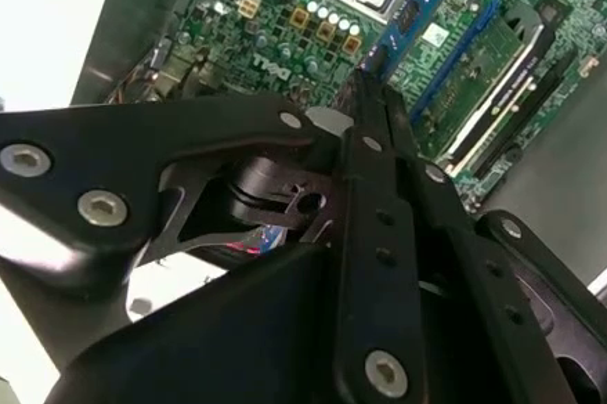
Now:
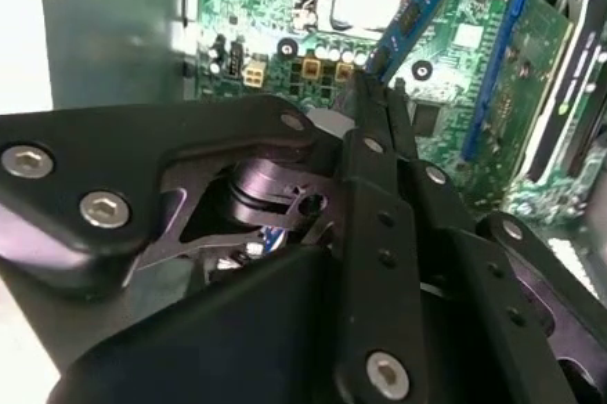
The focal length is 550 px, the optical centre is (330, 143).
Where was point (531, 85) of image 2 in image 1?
[476, 85]
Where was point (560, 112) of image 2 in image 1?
[492, 113]
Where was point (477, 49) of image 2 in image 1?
[438, 48]
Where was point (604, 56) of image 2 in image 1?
[533, 86]
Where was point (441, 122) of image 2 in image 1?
hidden
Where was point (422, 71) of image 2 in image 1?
hidden
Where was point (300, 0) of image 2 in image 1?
out of view
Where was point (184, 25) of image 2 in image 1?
out of view
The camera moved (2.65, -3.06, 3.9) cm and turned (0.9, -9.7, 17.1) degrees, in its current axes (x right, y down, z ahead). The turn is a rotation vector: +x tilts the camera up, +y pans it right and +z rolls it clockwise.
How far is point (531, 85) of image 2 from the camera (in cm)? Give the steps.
Match in image 1: (476, 85)
Lens distortion: small
Corrected for the turn = (476, 85) rotated by (-0.9, 9.7, -17.1) degrees = (555, 34)
Parallax in y = 34 - 85 = -51 px
Pixels from centre = 34 - 143 = -109 px
Depth = (focal length · move down - pixels from centre · move ahead) / parallax = (550 · (-3.06) - (-109) · 3.9) / (-51) = (-1683 - (-425.1)) / (-51) = -1257.9 / (-51) = 24.7 cm
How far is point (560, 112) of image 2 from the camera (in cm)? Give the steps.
Match in image 1: (492, 113)
Lens distortion: small
Corrected for the turn = (492, 113) rotated by (-0.9, 9.7, -17.1) degrees = (582, 56)
Parallax in y = 56 - 112 = -56 px
Pixels from centre = 56 - 143 = -87 px
Depth = (focal length · move down - pixels from centre · move ahead) / parallax = (550 · (-3.06) - (-87) · 3.9) / (-56) = (-1683 - (-339.3)) / (-56) = -1343.7 / (-56) = 24.0 cm
